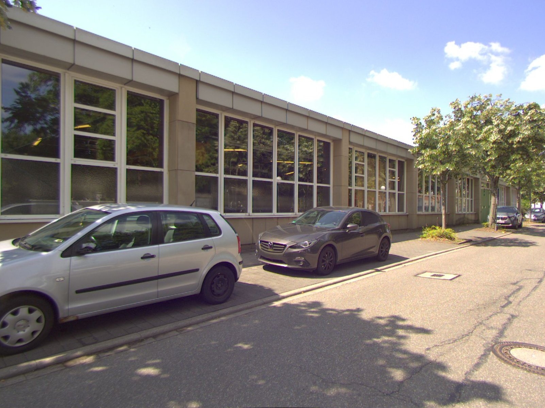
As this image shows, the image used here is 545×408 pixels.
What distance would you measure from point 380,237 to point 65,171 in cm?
783

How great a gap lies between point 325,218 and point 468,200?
26.5 meters

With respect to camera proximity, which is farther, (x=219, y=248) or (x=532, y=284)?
(x=532, y=284)

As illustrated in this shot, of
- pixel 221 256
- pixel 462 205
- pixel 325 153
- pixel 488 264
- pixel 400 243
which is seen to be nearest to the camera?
pixel 221 256

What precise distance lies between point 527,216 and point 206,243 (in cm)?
4061

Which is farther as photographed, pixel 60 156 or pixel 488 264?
pixel 488 264

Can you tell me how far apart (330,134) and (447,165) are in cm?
480

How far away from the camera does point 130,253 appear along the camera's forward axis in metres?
4.19

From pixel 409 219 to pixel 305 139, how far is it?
28.1ft

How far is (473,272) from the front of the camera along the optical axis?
7.25 meters

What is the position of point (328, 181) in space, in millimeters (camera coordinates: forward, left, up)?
(14462, -2460, 960)

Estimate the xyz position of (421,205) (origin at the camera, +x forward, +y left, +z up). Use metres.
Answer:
(21.98, -9.95, -0.11)

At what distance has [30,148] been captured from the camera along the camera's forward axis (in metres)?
17.9

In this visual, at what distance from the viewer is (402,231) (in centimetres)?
1806

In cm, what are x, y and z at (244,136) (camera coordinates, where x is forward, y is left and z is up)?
(1103, 89, 214)

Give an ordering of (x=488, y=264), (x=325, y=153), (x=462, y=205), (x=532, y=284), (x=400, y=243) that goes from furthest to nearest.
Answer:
(x=462, y=205), (x=325, y=153), (x=400, y=243), (x=488, y=264), (x=532, y=284)

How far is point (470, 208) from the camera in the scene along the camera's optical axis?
101ft

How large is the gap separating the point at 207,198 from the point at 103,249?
7.06 meters

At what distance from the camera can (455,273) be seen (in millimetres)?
7351

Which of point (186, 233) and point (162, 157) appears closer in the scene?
point (186, 233)

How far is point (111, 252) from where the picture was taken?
4052 millimetres

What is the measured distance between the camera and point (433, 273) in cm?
746

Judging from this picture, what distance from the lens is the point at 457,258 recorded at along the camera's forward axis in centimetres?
941
